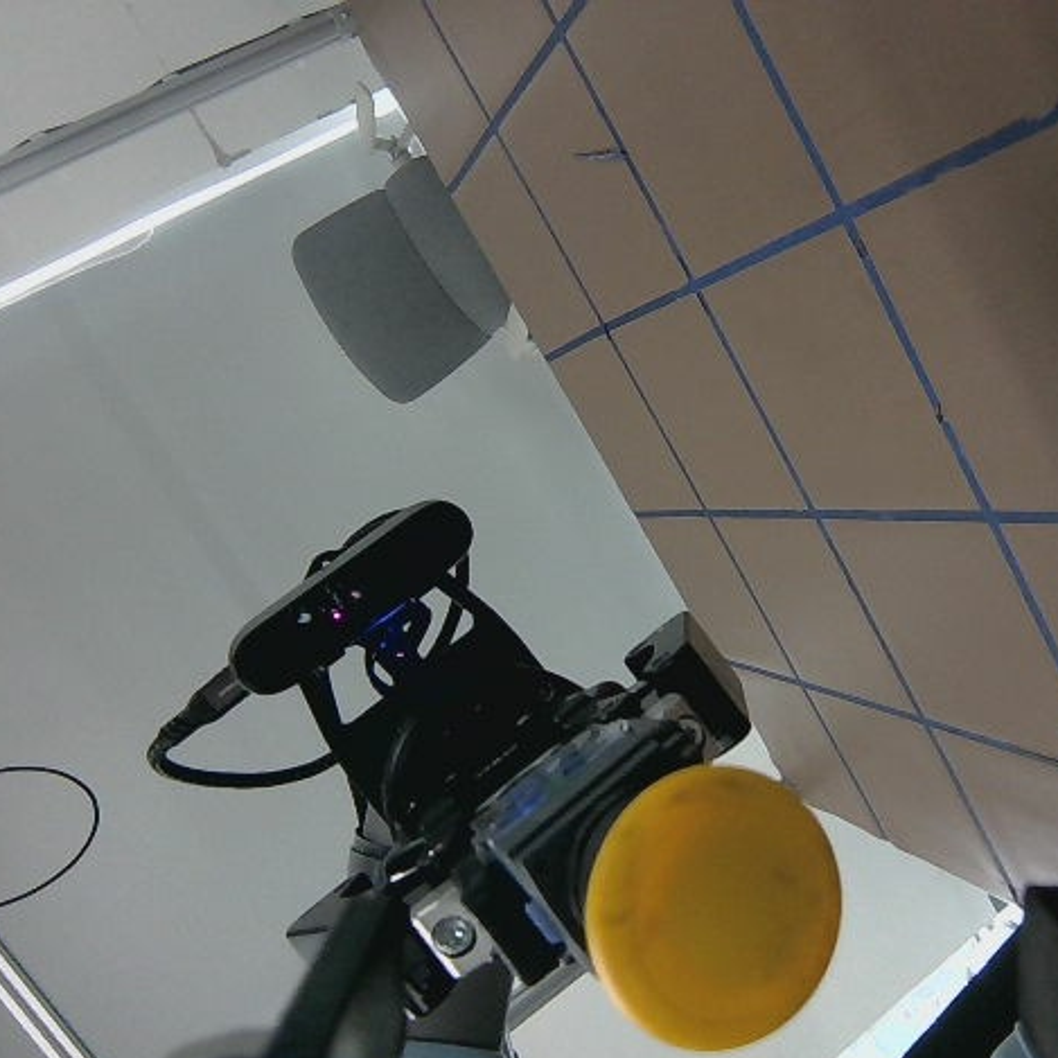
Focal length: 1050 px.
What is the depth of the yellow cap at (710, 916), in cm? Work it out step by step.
True size ≈ 4.0 cm
Opposite edges: (669, 1040), (757, 775)
Size in pixels = √((757 - 669)² + (1040 - 775)²) = 279 px
Depth = focal length × true size / size in pixels = 1050 × 4.0 / 279 = 15.1 cm
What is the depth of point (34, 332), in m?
2.189
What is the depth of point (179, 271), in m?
2.269
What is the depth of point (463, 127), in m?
1.170
